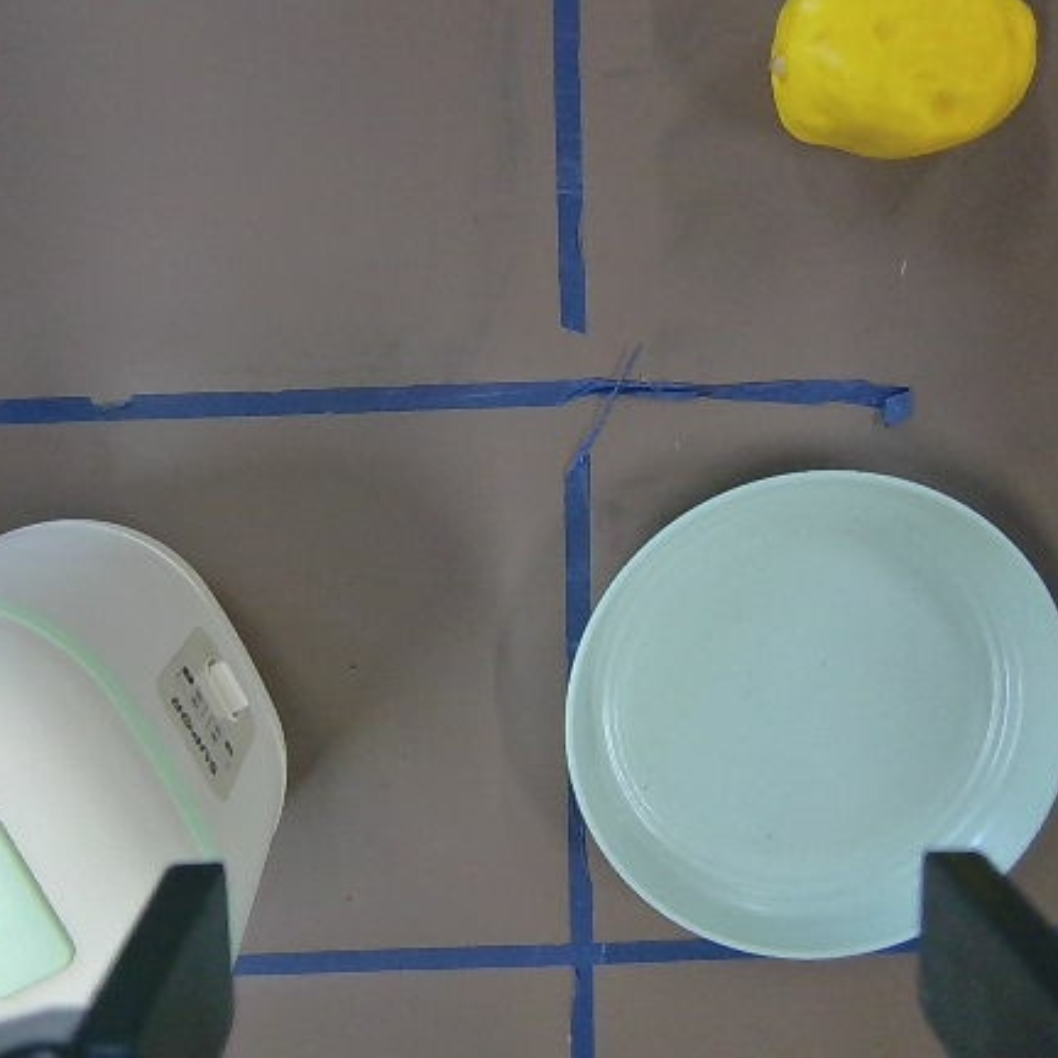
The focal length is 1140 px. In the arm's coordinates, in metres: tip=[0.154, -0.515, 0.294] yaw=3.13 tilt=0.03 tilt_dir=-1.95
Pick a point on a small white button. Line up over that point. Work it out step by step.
Small white button: pixel (224, 686)
Going straight down, the gripper lands at: (507, 548)
Error right in the picture ≈ -0.100 m
Error up in the picture ≈ -0.033 m
Picture right, in the arm's axes = (cos(yaw), sin(yaw)) = (cos(3.13), sin(3.13)) = (-1.000, 0.012)
Picture up, in the arm's axes = (-sin(yaw), cos(yaw)) = (-0.012, -1.000)
Move = error right × picture right + error up × picture up = -0.100 × (-1.000, 0.012) + (-0.033) × (-0.012, -1.000) = (0.100, 0.032) m
Goal = tip + move = (0.154, -0.515) + (0.100, 0.032) = (0.254, -0.483) m
Distance to move = √(0.100² + 0.032²) = 0.105 m
Lined up to begin with (within 0.02 m)? 0.105 ≥ 0.02, so no
